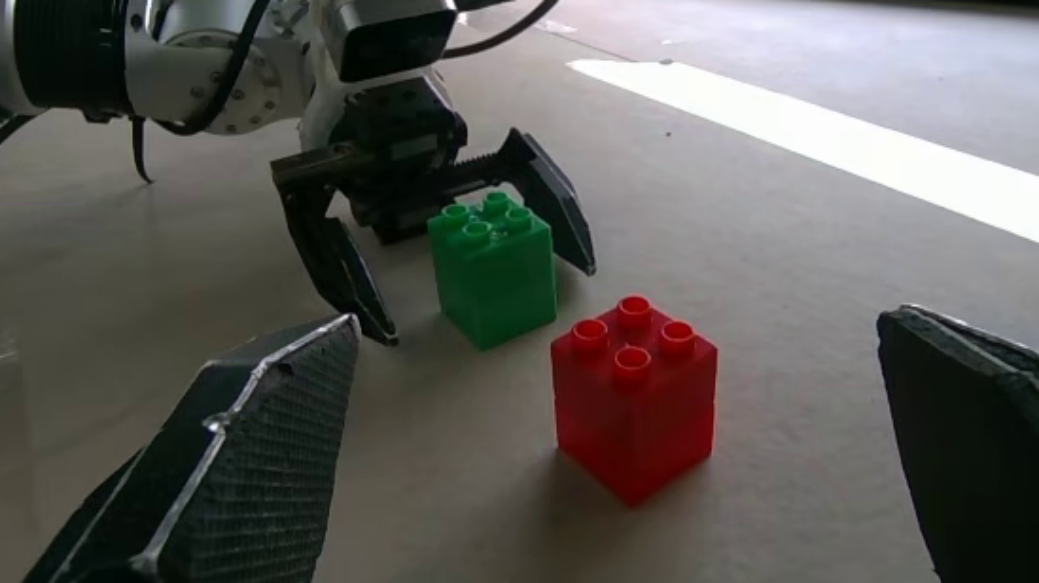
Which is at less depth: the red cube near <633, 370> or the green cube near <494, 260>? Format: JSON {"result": "red cube"}
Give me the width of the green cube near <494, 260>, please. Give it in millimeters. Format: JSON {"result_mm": 43}
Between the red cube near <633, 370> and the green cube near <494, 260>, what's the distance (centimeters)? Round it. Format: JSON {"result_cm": 8}
